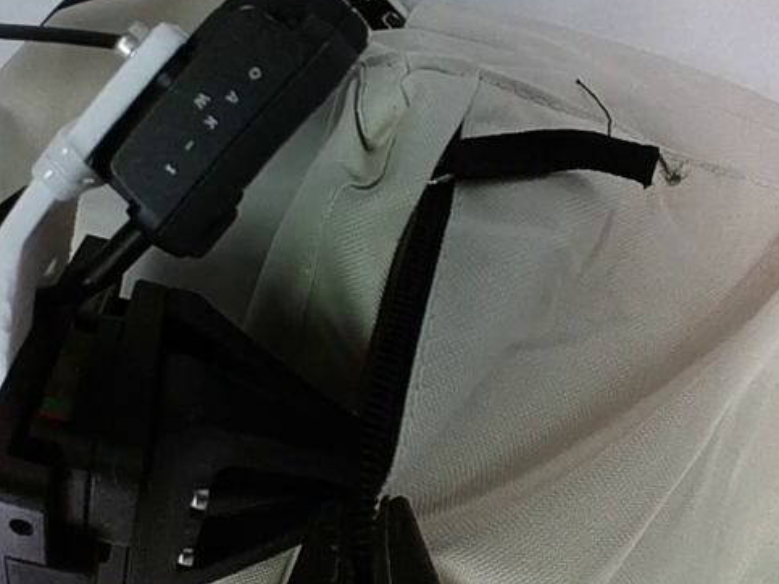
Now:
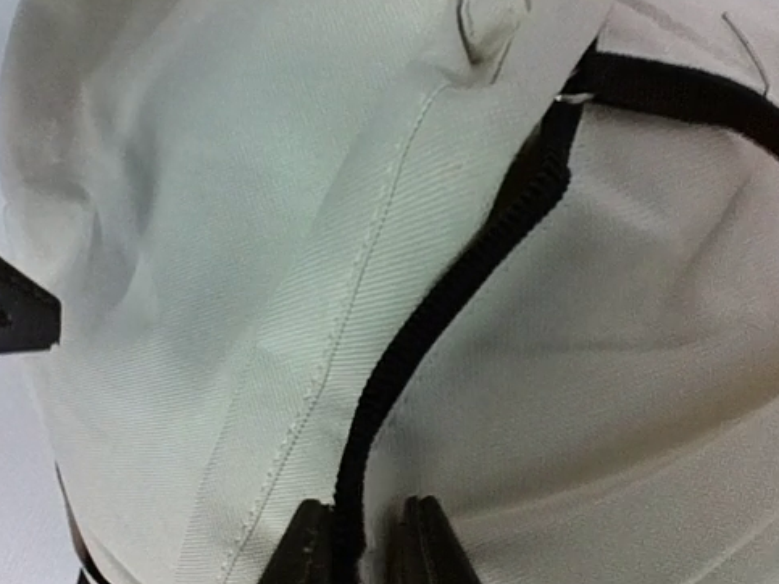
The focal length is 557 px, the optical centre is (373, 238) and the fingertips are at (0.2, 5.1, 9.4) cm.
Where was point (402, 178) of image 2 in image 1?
[320, 263]
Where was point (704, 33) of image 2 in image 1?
[559, 95]
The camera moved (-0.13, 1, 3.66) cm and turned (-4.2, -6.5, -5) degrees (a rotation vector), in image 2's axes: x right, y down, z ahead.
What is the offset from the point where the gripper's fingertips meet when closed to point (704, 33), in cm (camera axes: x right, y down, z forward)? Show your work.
Same point in image 1: (559, 95)
Lens distortion: too large to triangulate
Depth ≈ 20.2 cm
Right of the camera ≈ 14.4 cm
Down from the camera ≈ -9.0 cm
From the fingertips = (right, down, depth) - fingertips = (14.4, -9.0, 20.2) - (0.2, 5.1, 9.4) = (14.2, -14.1, 10.8) cm
Between the fingers? no
